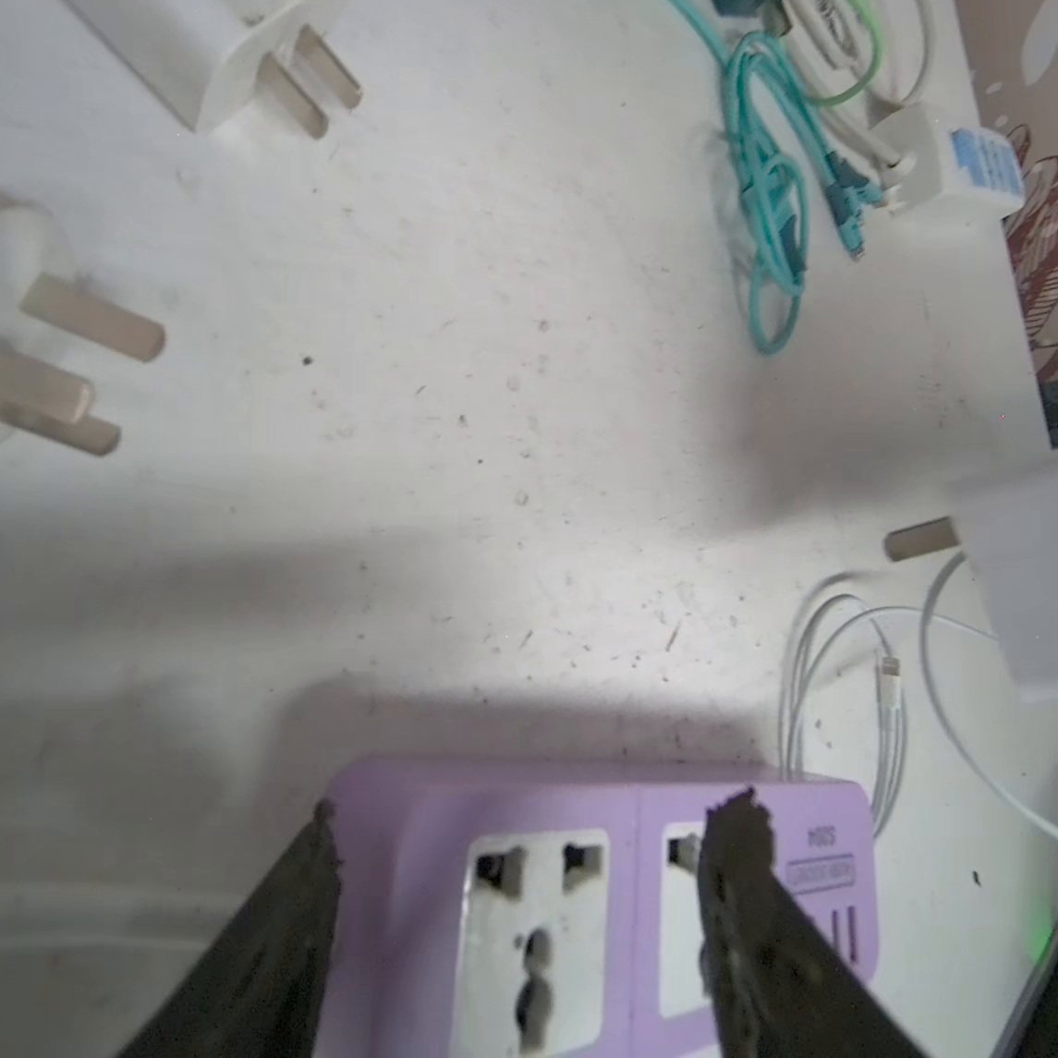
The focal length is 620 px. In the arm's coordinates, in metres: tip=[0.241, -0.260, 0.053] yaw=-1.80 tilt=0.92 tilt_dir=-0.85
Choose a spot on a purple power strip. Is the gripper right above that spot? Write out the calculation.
Purple power strip: pixel (428, 978)
Going straight down, the gripper lands at: (456, 830)
Gap right in the picture ~ -0.004 m
Gap up in the picture ~ -0.019 m
Picture right, in the arm's axes = (cos(yaw), sin(yaw)) = (cos(-1.80), sin(-1.80)) = (-0.227, -0.974)
Picture up, in the arm's axes = (-sin(yaw), cos(yaw)) = (0.974, -0.227)
Move = gap right * picture right + gap up * picture up = -0.004 * (-0.227, -0.974) + (-0.019) * (0.974, -0.227) = (-0.018, 0.008) m
Goal = tip + move = (0.241, -0.260) + (-0.018, 0.008) = (0.223, -0.252) m
Length of the move = sqrt((-0.018)**2 + 0.008**2) = 0.01970 m
Lined up (within 0.02 m)? 0.01970 < 0.02, so yes
